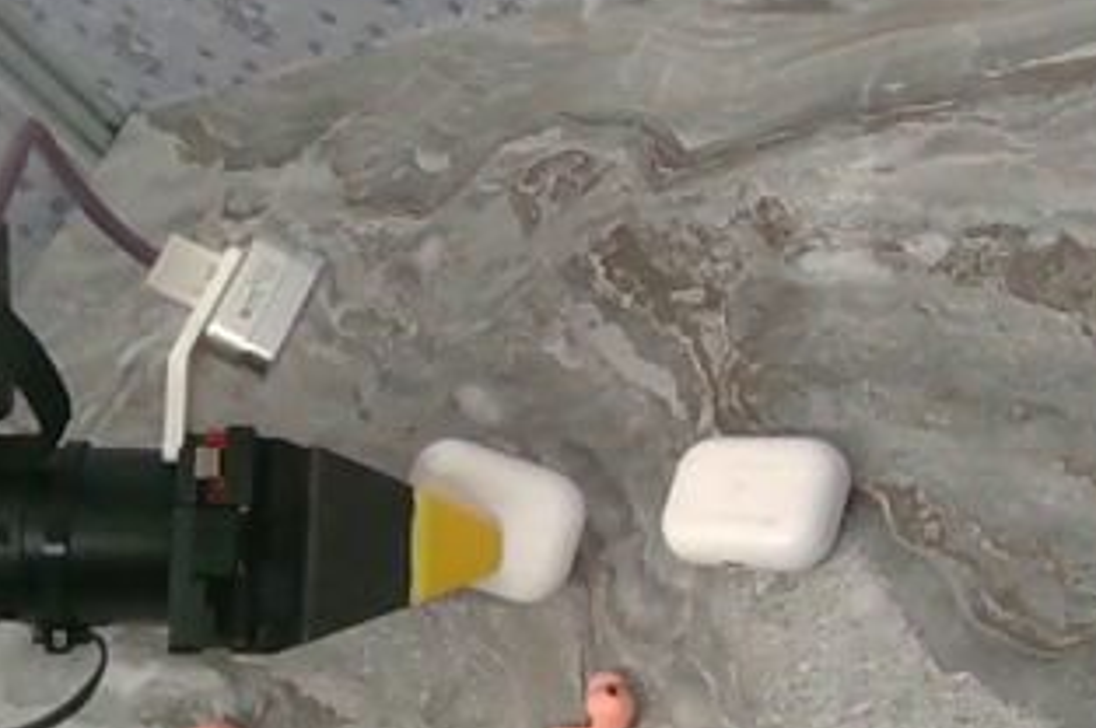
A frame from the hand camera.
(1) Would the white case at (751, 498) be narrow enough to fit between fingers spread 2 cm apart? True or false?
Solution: False
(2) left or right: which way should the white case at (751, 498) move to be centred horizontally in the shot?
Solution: left
